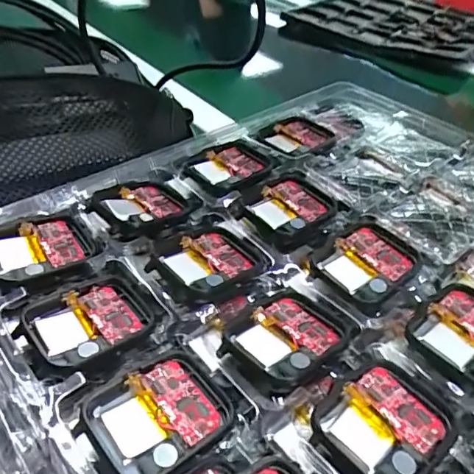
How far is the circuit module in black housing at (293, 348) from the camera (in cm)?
18.2
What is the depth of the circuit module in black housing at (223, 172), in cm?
26.7
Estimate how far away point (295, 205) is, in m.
0.240
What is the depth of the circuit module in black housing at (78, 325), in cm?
18.1
